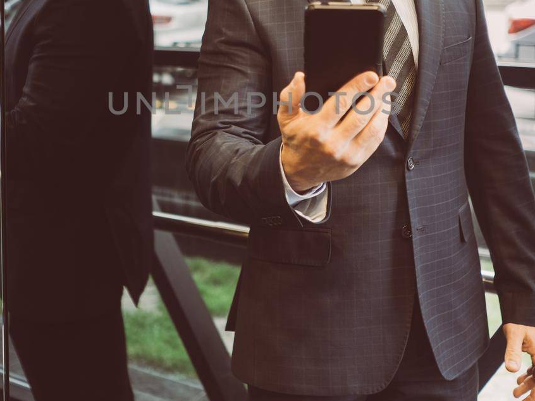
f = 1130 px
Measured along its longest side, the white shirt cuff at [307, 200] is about 88 mm.
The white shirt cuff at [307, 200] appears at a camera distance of 1173 mm.
